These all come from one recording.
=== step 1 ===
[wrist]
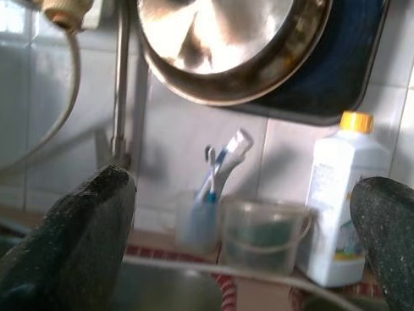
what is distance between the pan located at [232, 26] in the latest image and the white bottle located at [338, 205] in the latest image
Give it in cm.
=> 25.3 centimetres.
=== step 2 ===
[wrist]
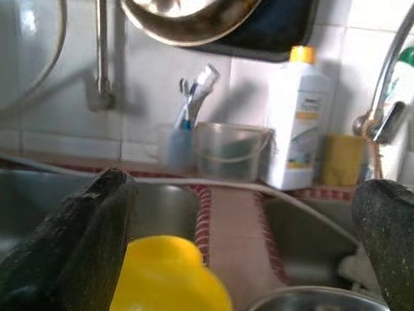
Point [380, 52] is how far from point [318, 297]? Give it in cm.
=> 49.7 centimetres.
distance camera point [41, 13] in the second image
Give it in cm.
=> 59.1 centimetres.
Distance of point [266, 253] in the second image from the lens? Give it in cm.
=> 35.0 centimetres.
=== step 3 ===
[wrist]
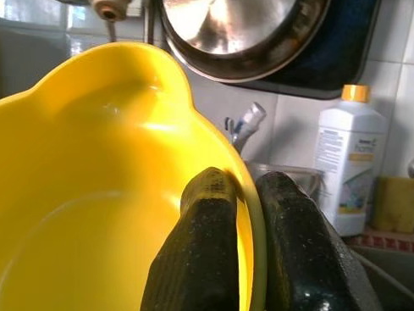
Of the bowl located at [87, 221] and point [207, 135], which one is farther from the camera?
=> The bowl located at [87, 221].
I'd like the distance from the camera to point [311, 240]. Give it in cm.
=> 6.3 centimetres.
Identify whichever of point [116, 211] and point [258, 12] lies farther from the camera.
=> Point [258, 12].
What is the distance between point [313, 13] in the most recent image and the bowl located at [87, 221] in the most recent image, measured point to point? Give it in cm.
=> 44.5 centimetres.
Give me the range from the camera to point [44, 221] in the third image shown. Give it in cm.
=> 14.3 centimetres.
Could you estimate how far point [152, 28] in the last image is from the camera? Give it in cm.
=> 56.0 centimetres.
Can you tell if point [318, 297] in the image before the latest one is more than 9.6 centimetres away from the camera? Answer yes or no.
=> Yes.
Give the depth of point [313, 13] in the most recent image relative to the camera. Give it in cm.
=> 47.5 centimetres.
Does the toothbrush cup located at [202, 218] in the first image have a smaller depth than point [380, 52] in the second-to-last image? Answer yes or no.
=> Yes.
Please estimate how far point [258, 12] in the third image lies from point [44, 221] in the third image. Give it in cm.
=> 42.5 centimetres.
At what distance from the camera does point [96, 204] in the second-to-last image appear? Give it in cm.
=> 7.5 centimetres.
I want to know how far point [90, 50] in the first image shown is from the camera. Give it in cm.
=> 52.7 centimetres.
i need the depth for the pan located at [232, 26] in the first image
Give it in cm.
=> 41.6 centimetres.
